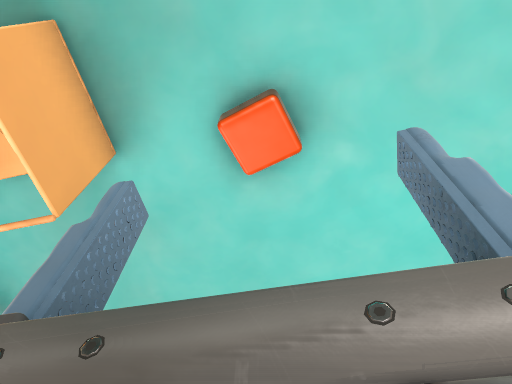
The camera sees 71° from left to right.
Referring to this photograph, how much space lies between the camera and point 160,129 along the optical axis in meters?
0.275

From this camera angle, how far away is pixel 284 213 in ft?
1.018

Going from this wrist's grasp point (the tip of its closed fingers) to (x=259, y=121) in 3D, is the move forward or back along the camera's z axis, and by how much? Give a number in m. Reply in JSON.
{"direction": "forward", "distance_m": 0.092}

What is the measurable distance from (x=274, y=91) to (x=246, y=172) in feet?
0.202

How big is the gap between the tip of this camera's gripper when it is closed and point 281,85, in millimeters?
126

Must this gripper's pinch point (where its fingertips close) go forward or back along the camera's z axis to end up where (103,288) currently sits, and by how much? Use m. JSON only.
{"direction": "back", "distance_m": 0.032}

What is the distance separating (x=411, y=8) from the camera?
230 millimetres

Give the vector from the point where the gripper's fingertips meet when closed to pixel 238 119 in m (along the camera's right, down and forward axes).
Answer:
(-0.015, -0.043, 0.092)

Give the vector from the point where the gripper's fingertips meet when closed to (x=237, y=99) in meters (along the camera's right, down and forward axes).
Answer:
(-0.017, -0.061, 0.109)

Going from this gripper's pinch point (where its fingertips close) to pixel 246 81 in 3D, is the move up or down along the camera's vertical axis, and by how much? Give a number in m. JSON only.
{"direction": "up", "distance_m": 0.073}

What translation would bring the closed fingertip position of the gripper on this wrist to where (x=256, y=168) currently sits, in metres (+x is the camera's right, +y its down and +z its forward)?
(-0.003, -0.011, 0.110)

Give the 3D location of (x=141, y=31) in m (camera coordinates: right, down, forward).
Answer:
(-0.077, -0.108, 0.241)

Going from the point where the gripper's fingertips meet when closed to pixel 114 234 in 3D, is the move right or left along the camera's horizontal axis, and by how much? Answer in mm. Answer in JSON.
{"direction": "left", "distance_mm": 55}

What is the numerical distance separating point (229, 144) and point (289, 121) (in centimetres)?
4.5

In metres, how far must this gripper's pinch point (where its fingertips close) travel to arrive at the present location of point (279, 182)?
0.144

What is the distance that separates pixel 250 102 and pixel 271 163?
0.151 ft

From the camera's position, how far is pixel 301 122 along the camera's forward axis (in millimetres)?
269

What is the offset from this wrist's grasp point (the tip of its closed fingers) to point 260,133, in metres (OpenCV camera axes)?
(0.000, -0.034, 0.097)

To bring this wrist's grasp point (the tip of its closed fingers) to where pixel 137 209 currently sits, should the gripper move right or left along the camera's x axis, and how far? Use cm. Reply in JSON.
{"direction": "left", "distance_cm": 5.4}

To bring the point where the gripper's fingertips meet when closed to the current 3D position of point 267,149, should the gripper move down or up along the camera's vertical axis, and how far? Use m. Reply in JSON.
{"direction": "up", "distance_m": 0.024}
